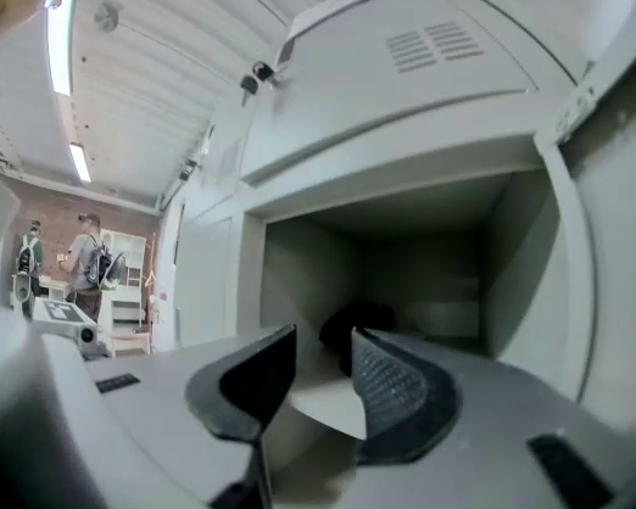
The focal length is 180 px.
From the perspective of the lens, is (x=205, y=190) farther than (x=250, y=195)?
Yes

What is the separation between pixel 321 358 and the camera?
0.310m

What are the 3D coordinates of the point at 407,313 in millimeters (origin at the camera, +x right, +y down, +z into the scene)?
(220, 150, 420)

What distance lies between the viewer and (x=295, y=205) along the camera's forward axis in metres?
0.172

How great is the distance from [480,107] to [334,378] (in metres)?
0.324

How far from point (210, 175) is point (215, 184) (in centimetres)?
5.2

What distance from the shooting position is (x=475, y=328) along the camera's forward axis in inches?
12.54

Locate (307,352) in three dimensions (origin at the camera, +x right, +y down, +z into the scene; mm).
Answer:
(-19, 168, 299)

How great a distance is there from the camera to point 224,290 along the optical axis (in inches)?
8.20

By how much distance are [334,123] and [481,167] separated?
110mm

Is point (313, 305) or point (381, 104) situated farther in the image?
point (313, 305)

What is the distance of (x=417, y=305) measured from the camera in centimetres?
40.8

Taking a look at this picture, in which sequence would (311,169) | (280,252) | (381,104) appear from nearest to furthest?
(381,104) → (311,169) → (280,252)

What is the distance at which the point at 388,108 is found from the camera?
0.097 metres

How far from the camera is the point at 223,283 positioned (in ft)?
0.695

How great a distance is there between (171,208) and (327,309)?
4.115 m

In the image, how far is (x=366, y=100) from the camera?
106mm

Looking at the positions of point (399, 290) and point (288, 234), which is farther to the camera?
point (399, 290)

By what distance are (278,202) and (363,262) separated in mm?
358

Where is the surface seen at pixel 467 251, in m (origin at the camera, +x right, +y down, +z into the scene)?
(0.339, -0.002, 0.346)

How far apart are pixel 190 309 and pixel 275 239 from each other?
202 millimetres

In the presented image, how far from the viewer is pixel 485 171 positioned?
8.4 centimetres

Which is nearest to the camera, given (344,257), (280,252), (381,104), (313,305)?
(381,104)
